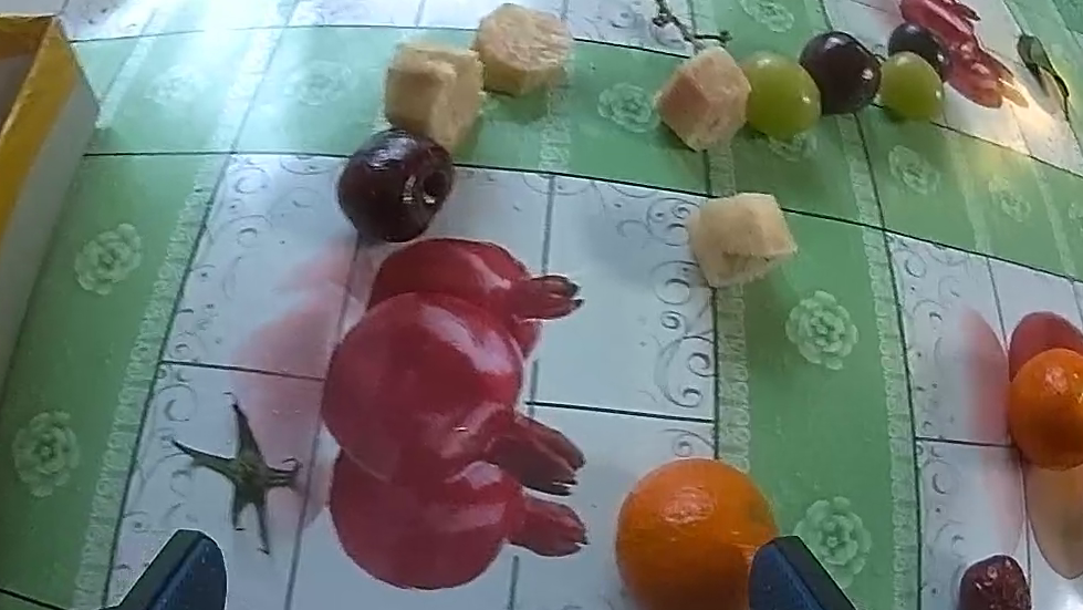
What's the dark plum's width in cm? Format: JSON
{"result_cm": 2.6}
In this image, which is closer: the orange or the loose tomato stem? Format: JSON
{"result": "orange"}
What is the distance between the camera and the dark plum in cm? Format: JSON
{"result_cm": 15.9}
